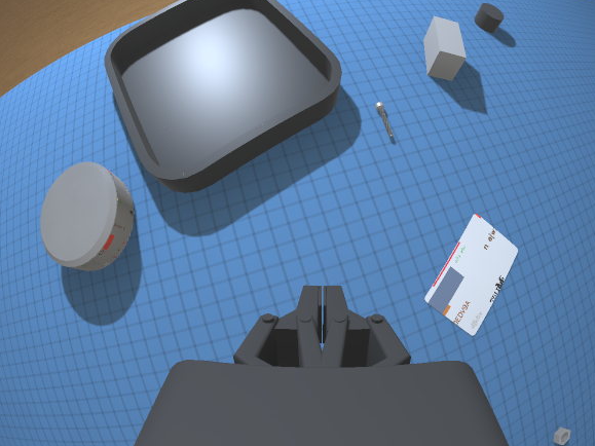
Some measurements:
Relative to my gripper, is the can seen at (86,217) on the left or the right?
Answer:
Left, judging by the image.
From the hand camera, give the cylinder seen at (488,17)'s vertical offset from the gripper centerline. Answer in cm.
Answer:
Offset is 22.1 cm up.
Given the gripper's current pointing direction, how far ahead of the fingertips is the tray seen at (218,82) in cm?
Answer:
Estimated 15.3 cm.
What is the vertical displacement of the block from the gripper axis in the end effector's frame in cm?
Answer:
Moving 15.5 cm up aligns it.
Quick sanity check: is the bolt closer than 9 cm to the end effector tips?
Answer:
nope
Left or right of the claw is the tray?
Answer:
My answer: left.
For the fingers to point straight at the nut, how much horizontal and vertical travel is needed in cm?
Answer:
22.6 cm right and 16.1 cm down in the gripper frame.
